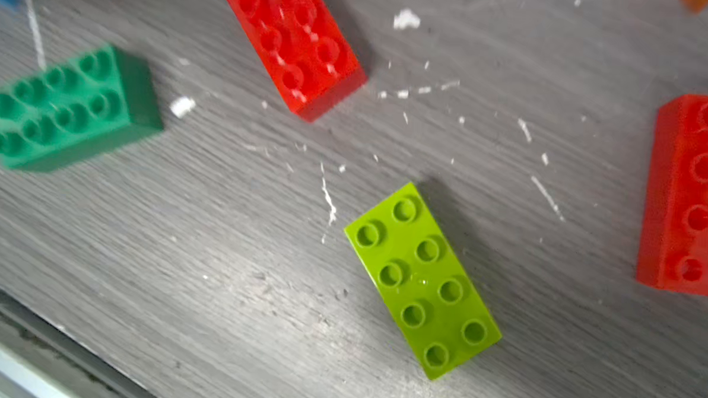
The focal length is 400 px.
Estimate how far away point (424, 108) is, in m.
0.166
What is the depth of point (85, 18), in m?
0.189
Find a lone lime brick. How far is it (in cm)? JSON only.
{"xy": [421, 280], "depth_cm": 14.7}
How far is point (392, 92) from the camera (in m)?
0.168
